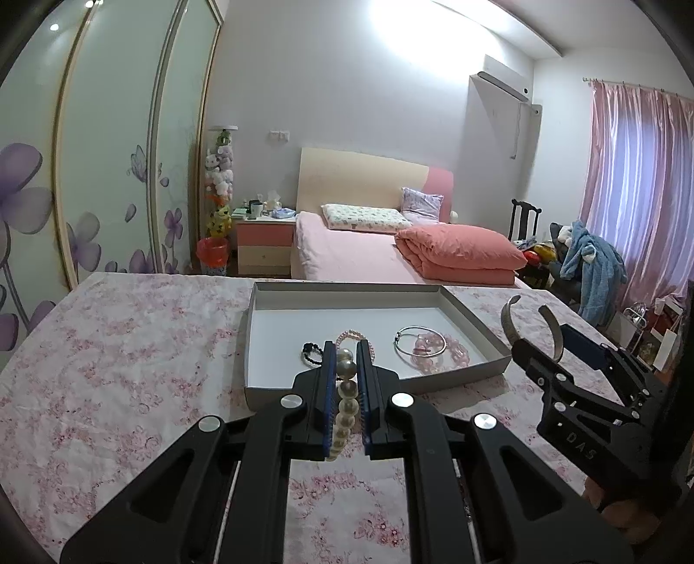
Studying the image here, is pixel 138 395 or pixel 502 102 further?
pixel 502 102

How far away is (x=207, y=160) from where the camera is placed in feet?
5.637

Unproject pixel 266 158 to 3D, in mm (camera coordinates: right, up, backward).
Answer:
(-667, 1037, -2006)

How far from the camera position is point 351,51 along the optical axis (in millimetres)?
1707

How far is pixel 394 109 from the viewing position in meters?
2.036

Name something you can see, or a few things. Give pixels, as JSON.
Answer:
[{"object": "white pearl bracelet", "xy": [345, 391]}, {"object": "pink pearl bracelet", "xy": [349, 335]}, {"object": "grey tray", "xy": [414, 372]}]

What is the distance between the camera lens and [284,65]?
1.661 metres

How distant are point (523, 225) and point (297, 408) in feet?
9.746

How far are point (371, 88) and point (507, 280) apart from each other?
1921 millimetres

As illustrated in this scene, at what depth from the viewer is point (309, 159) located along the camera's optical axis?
2045 mm

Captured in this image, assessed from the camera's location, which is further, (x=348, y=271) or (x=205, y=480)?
(x=348, y=271)

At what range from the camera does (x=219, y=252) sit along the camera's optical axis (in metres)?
1.834

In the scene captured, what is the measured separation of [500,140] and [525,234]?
44.15 inches

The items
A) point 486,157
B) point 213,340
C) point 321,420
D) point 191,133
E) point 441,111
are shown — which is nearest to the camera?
point 321,420

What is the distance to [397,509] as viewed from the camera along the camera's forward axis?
15.1 cm

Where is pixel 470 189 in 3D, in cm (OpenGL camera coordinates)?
(133.1, 98.8, -253.3)

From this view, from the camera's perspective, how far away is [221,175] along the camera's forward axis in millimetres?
1799

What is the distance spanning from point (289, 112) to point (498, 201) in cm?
243.5
